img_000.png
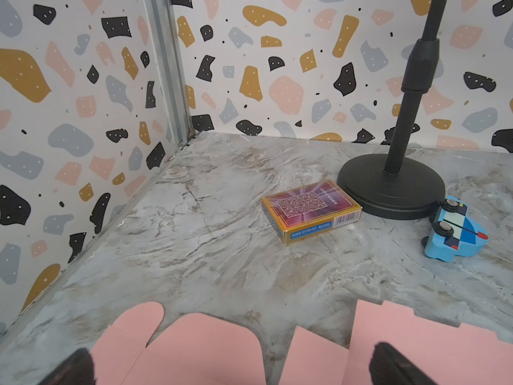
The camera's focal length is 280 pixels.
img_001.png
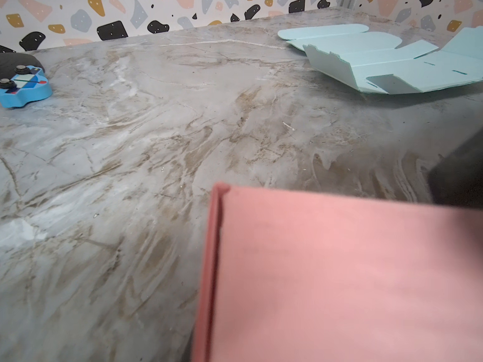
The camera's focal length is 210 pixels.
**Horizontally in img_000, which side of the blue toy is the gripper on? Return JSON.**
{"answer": "left"}

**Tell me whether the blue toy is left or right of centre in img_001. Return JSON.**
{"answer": "left"}

